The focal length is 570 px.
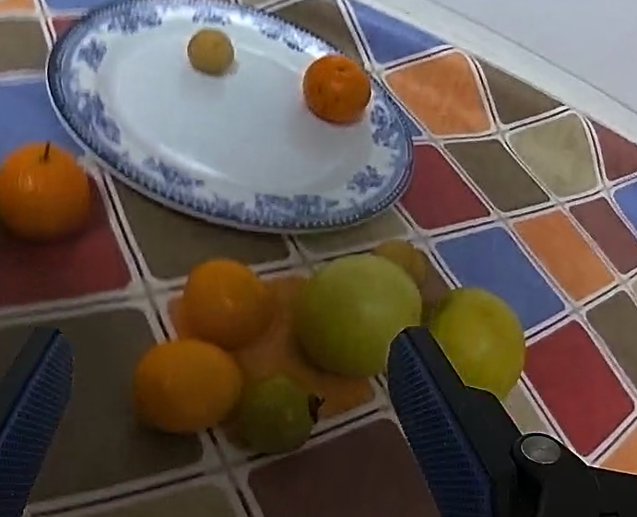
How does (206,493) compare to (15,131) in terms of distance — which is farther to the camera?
(15,131)

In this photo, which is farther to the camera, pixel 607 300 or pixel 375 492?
pixel 607 300

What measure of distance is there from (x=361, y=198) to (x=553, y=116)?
8.71 inches

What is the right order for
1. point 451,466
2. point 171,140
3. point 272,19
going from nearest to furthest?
point 451,466, point 171,140, point 272,19

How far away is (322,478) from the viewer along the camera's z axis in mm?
200

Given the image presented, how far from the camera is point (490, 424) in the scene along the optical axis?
0.089 metres

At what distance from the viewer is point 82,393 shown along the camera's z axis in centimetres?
18.3

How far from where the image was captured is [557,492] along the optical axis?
7.2cm

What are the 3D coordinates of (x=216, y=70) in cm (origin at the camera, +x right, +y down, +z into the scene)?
(-6.1, -11.4, 32.9)

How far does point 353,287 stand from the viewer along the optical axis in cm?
21.4

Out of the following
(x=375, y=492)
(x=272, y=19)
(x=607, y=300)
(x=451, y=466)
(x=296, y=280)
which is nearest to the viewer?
(x=451, y=466)

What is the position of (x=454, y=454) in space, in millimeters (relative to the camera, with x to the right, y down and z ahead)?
(23, 32, 87)

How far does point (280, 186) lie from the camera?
0.284 m

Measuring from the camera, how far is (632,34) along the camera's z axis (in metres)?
0.393

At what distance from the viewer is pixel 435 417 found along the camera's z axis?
9.6 centimetres

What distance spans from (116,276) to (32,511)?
10.2cm

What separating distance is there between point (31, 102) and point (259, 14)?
7.63 inches

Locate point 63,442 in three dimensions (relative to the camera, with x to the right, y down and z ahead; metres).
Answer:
(-0.082, 0.064, 0.170)

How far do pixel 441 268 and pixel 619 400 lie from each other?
13.4 cm

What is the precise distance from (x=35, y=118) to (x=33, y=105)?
12mm

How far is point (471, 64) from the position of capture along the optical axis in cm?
40.6

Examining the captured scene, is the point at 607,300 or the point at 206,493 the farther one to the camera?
the point at 607,300

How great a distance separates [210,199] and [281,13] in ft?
0.715
